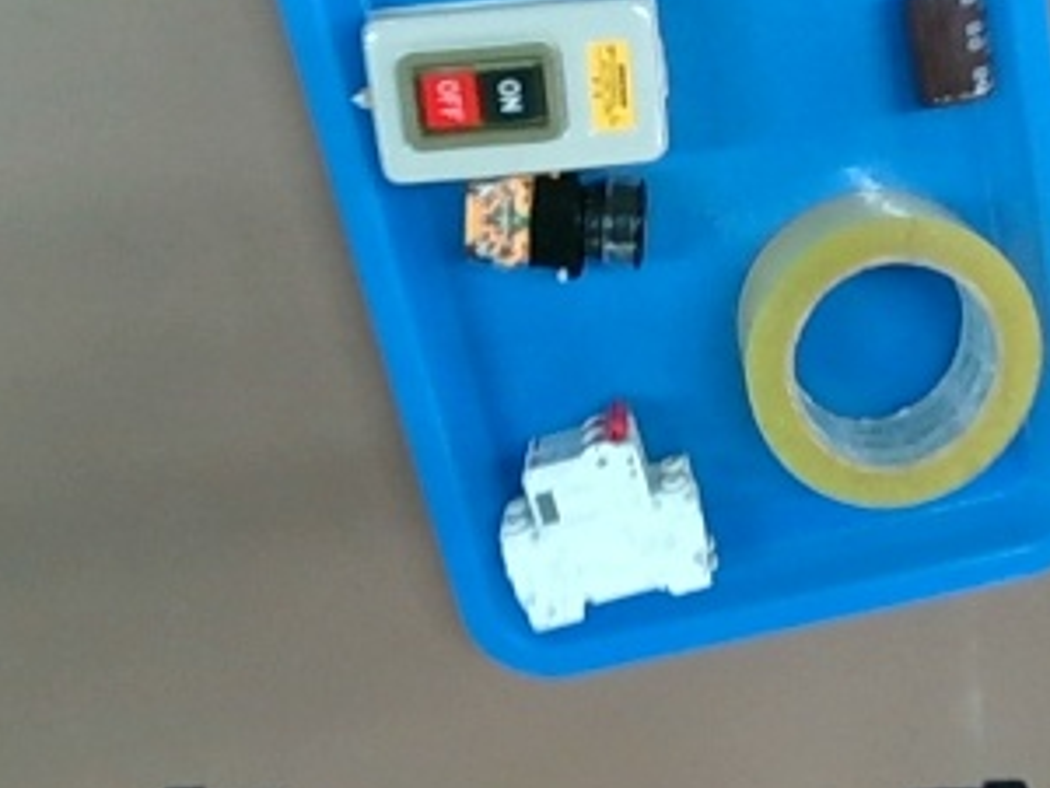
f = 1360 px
**If this photo were printed as a transparency, would the tape at pixel 922,453 appear on the left or right when viewed face-down?**
Left.

**Suppose the tape at pixel 922,453 gets bumped rightward in the photo. Does that move it toward the centre?**
No.

